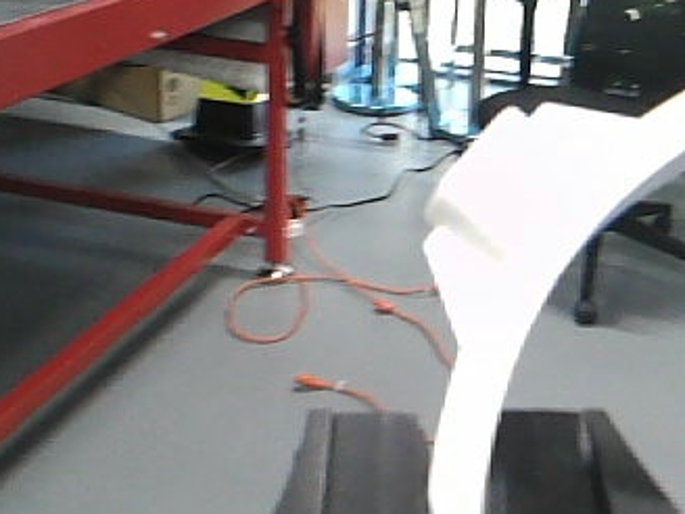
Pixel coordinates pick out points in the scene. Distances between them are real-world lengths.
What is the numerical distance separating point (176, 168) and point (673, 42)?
136.1 centimetres

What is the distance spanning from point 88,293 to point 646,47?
4.492 ft

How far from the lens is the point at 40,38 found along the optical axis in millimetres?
1509

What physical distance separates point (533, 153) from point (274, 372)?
1.906 meters

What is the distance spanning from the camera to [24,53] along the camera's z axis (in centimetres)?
148.7

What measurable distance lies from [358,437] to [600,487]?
24mm

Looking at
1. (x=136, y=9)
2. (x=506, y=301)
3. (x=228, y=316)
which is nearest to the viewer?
(x=506, y=301)

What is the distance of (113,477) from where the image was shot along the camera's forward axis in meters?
1.837

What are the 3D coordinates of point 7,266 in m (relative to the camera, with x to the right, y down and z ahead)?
(-0.734, 0.018, 2.482)

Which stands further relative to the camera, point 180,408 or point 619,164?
point 180,408

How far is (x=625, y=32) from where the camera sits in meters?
2.454

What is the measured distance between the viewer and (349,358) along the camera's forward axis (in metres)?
2.149

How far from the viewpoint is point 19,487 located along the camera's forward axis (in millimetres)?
1818

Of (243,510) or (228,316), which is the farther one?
(228,316)

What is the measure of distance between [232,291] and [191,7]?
73.6 centimetres

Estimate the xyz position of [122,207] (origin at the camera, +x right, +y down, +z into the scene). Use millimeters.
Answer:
(-495, -113, 2509)

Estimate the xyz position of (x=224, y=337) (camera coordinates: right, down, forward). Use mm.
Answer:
(-235, 162, 2221)

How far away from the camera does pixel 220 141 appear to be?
3.026 metres

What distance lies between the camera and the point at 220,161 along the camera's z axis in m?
3.020

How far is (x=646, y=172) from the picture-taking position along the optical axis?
0.099m

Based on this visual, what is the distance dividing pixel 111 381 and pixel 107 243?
1.894 feet

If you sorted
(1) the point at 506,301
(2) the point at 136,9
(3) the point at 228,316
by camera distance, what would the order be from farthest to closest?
(3) the point at 228,316 → (2) the point at 136,9 → (1) the point at 506,301

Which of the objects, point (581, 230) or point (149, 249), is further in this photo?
point (149, 249)
